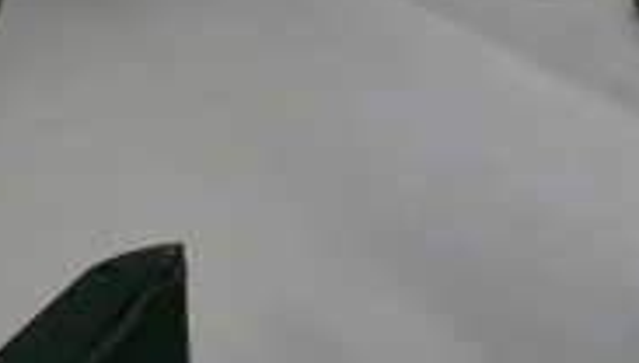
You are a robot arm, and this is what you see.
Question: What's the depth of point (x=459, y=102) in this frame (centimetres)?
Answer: 19.8

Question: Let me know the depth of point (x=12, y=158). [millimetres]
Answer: 214

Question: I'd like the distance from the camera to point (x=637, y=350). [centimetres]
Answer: 14.1

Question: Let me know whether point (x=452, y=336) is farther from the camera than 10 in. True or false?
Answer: false

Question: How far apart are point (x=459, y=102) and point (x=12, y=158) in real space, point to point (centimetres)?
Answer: 12.1

